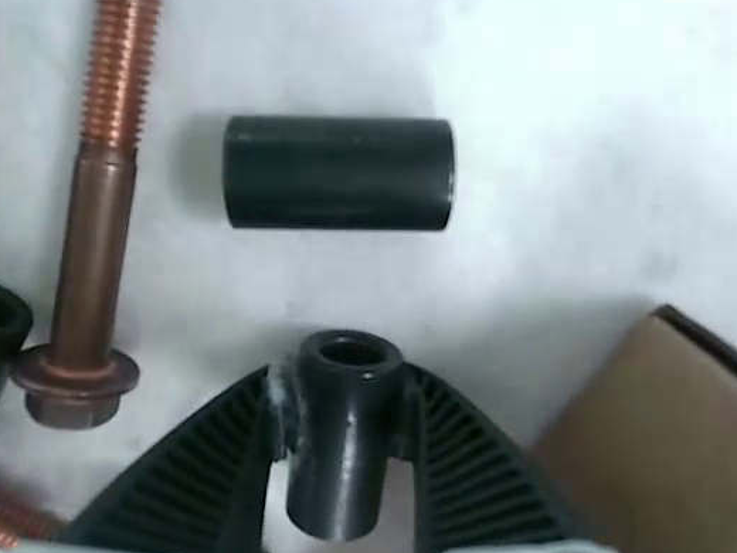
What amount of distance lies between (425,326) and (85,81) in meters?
0.075

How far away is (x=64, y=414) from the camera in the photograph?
10.9 cm

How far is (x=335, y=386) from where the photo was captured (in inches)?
4.27

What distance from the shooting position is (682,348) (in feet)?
0.376

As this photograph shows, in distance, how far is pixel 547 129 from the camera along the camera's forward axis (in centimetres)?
11.4

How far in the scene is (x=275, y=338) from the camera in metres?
0.124

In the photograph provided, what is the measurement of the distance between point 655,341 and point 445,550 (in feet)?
0.205

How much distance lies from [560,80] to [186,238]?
7.2cm

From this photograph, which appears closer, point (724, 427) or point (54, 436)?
point (724, 427)

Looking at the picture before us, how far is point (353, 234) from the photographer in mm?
118

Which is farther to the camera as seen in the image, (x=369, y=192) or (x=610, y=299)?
(x=610, y=299)

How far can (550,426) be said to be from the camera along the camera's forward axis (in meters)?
0.132

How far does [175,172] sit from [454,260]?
0.175 ft

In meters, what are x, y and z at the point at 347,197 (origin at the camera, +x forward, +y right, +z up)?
(0.101, -0.003, 0.012)

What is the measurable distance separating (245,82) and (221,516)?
7.0cm

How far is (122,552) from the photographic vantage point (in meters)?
0.078

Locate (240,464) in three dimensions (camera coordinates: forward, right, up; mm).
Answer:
(98, -20, -29)

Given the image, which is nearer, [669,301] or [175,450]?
[175,450]

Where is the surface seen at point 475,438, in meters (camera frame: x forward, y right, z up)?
(0.102, 0.017, -0.026)

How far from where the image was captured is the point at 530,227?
0.119 meters
